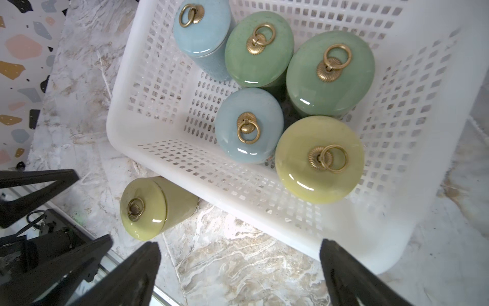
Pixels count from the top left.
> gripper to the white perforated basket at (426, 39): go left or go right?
Right
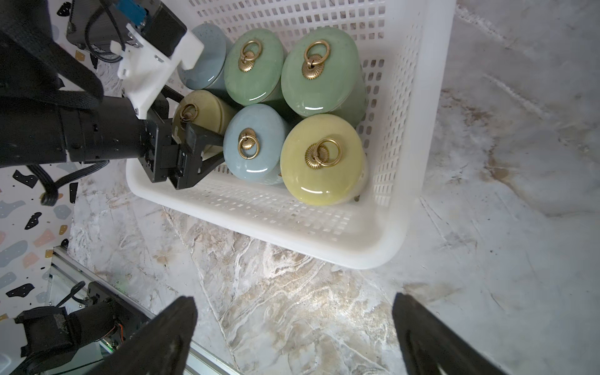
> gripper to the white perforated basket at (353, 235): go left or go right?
Right
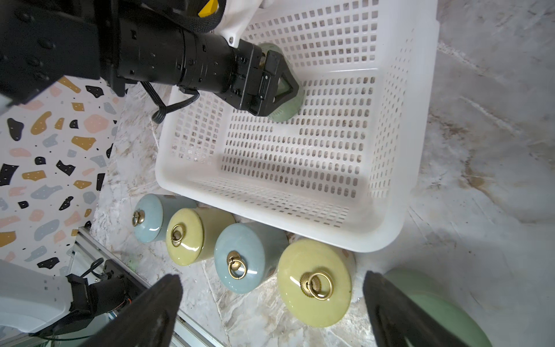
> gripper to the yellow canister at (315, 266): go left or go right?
Right
